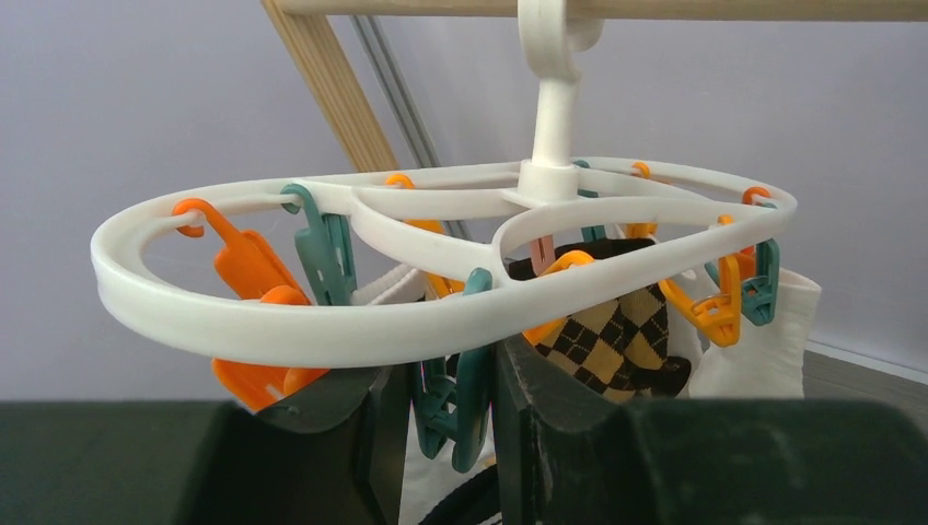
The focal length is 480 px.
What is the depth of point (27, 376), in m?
0.532
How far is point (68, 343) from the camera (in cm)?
55.2
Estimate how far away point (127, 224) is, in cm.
13.6
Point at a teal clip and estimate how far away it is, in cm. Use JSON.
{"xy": [317, 254], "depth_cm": 18.0}
